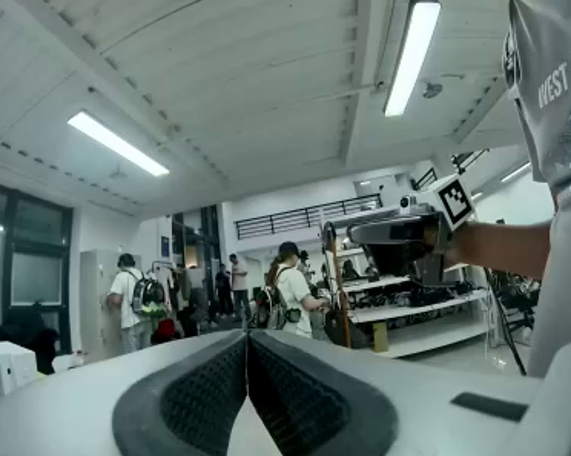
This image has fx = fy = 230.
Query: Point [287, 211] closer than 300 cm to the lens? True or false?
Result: false
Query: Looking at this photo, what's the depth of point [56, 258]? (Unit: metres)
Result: That's 2.416 m.
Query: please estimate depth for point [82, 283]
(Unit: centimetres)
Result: Its depth is about 246.3 cm.
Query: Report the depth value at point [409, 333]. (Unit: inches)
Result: 116.4 in.
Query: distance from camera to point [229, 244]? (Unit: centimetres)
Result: About 535.4 cm.
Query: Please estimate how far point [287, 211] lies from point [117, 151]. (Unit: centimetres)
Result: About 416.9 cm apart.
